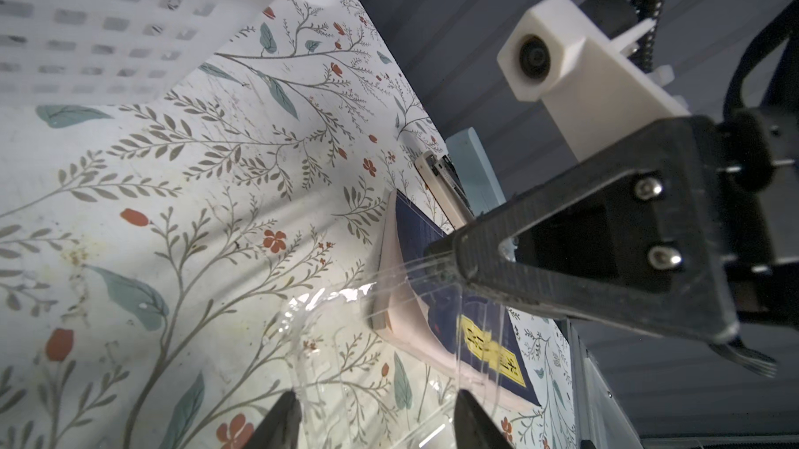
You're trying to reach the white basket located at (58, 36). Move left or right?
left
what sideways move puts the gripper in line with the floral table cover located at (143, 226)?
99 mm to the left
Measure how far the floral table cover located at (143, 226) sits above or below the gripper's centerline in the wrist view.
34 mm up
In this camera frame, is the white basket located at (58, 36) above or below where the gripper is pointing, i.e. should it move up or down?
up
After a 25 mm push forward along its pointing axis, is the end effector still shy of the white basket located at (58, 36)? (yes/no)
yes
